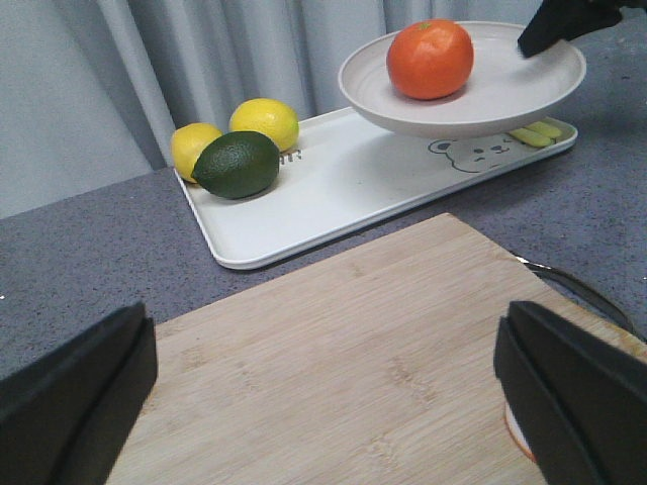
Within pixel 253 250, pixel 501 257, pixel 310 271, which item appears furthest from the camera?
pixel 253 250

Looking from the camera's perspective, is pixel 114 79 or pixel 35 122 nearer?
pixel 35 122

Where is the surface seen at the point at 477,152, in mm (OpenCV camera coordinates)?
(157, -70, 508)

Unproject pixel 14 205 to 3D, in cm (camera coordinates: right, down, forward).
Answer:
(-35.0, -1.6, 56.6)

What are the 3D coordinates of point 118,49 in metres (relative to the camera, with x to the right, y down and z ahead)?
(-0.226, -0.189, 0.551)

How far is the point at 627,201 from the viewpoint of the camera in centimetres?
39.6

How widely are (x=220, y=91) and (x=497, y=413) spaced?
20.77 inches

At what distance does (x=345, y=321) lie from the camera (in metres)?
0.309

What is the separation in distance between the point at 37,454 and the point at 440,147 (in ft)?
1.665

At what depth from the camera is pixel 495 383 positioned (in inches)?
9.95

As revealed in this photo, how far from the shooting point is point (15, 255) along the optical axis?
483 mm

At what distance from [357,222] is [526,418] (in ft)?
1.063

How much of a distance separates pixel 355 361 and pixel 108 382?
21.4cm

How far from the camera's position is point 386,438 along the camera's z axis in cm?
23.7

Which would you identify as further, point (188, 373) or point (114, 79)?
point (114, 79)

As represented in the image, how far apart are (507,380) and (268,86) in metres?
0.598

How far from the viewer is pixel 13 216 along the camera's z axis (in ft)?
1.834

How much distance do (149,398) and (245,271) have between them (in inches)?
5.39

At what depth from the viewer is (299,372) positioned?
0.280m

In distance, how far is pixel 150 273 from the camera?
41.8 centimetres

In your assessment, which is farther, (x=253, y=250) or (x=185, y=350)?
(x=253, y=250)

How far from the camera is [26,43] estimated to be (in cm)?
49.8

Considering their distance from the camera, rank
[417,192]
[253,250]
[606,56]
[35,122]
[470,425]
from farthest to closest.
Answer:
[606,56] → [35,122] → [417,192] → [253,250] → [470,425]
